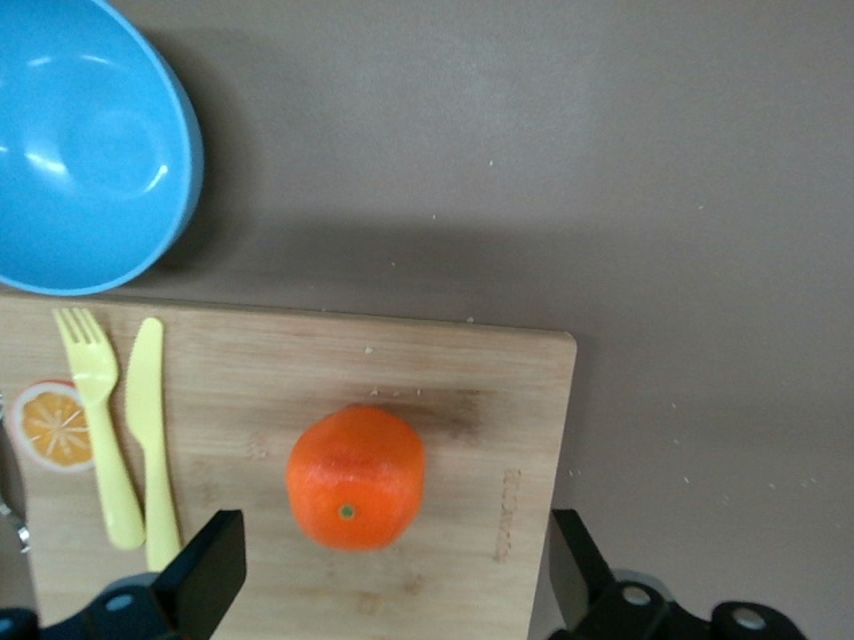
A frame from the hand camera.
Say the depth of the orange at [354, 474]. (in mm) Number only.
249
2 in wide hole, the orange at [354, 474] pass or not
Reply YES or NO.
NO
